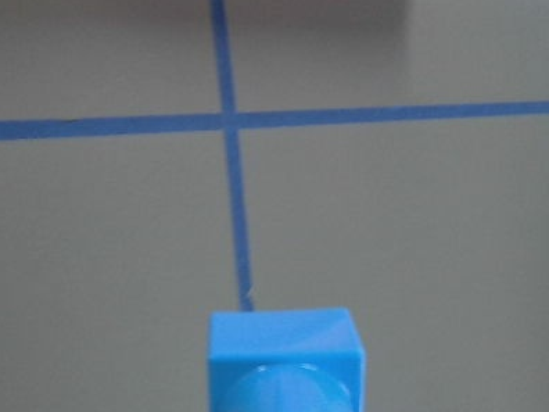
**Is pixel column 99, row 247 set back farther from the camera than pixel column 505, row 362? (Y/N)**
N

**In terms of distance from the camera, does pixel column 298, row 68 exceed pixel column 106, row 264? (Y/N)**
Y

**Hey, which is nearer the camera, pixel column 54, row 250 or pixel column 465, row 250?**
It looks like pixel column 54, row 250 is nearer.

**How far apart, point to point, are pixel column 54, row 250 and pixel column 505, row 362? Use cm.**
Straight line: 34.4cm.

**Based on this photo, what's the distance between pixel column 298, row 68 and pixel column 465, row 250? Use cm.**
It's about 18.3cm.

